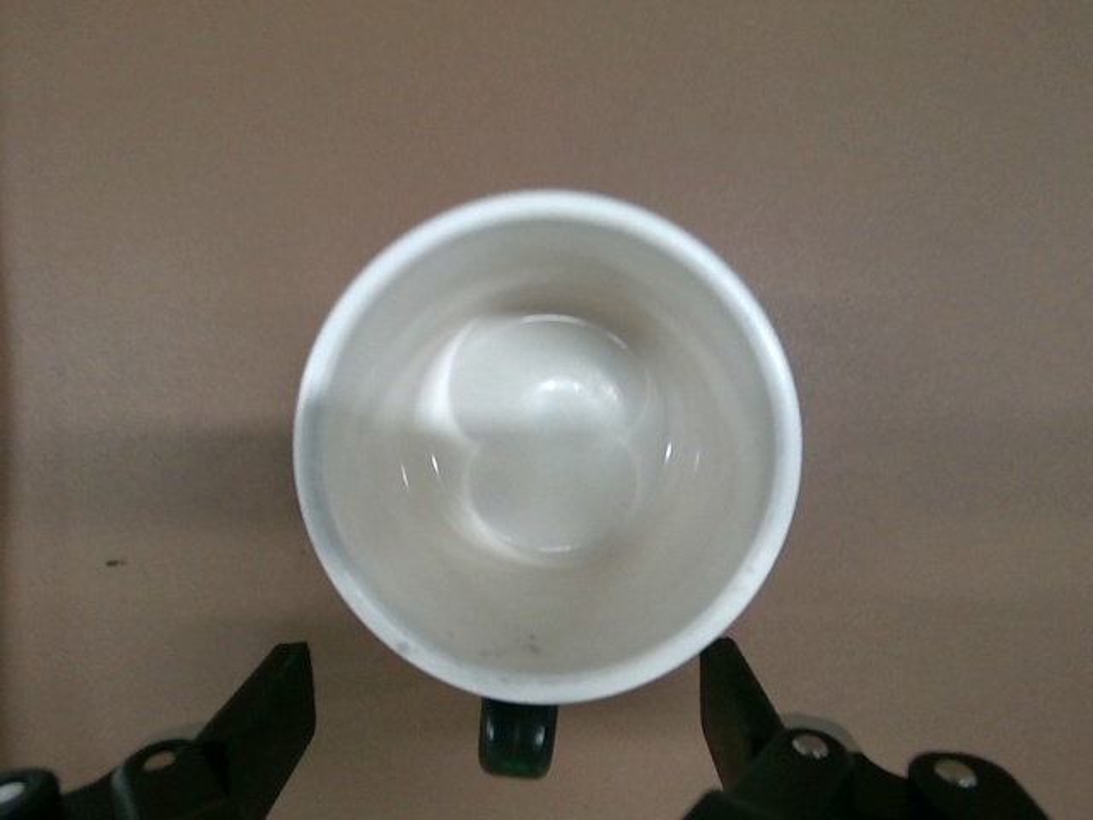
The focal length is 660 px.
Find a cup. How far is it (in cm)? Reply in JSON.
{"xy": [549, 431], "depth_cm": 19.8}
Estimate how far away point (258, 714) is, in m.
0.12
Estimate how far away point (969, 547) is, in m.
0.20
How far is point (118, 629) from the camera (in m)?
0.21
